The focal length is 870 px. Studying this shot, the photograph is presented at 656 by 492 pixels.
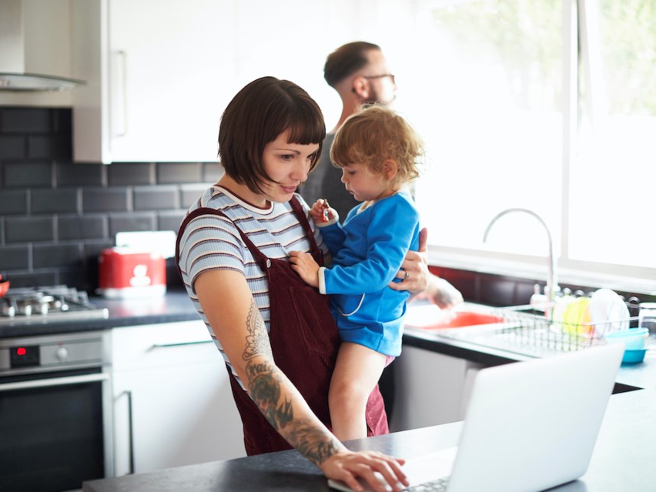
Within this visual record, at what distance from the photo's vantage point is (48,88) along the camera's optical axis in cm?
344

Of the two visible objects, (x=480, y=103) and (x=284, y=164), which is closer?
(x=284, y=164)

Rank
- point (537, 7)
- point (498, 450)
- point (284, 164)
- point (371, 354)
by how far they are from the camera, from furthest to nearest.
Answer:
point (537, 7)
point (371, 354)
point (284, 164)
point (498, 450)

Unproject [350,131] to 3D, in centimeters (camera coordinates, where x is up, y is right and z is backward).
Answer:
(27, 5, -206)

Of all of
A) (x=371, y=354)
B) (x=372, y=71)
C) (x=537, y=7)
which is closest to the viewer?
(x=371, y=354)

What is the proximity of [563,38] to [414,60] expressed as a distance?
964 mm

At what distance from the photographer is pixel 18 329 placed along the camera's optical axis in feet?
9.82

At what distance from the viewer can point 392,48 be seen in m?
3.96

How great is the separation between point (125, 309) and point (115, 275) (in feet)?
0.98

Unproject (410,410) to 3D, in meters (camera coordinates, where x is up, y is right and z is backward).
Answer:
(-0.57, 0.29, -3.01)

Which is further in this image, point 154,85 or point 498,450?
point 154,85

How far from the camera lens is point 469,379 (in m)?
2.71

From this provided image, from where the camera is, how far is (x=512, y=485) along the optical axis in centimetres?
126

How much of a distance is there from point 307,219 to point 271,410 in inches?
22.4

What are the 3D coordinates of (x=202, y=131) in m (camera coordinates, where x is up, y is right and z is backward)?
(0.47, -0.51, -3.56)

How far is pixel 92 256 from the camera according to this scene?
3.78 metres

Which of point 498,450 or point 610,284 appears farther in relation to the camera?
point 610,284

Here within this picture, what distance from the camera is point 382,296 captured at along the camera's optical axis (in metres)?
1.99

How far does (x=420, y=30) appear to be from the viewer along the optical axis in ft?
13.1

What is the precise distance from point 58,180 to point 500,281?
188cm

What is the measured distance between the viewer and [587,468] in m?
1.38

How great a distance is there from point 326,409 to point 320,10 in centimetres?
238

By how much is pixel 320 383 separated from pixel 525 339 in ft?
3.66
